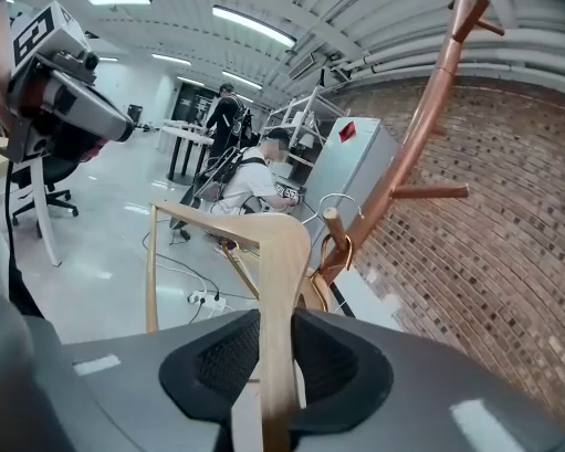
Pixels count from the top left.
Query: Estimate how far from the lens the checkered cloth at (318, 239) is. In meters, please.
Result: No checkered cloth in this image
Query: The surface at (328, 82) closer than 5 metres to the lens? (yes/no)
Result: Yes
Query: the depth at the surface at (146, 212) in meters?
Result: 1.43
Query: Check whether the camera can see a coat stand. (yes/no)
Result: Yes
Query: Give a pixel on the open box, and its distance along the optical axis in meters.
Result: Not in frame
